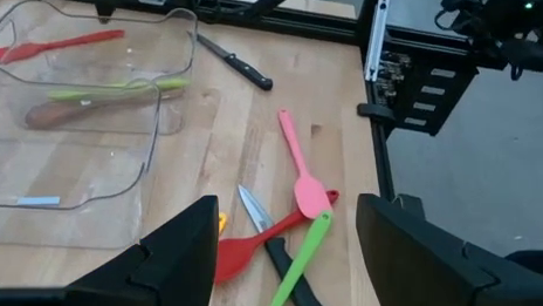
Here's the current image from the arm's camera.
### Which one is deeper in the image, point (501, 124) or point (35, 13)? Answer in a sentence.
The more distant is point (501, 124).

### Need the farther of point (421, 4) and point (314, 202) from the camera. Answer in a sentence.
My answer is point (421, 4).

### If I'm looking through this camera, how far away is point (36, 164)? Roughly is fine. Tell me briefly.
Looks like 18 inches.

